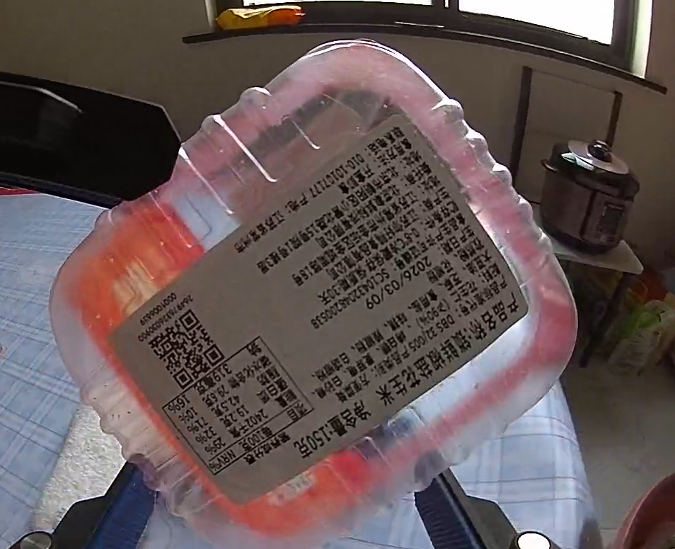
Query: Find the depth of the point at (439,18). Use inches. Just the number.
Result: 47.6
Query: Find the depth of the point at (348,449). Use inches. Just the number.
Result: 3.4
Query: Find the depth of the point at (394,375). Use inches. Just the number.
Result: 3.2
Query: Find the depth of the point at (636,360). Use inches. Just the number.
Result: 49.1
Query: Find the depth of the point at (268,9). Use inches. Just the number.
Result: 44.9
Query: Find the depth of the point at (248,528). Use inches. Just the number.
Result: 3.4
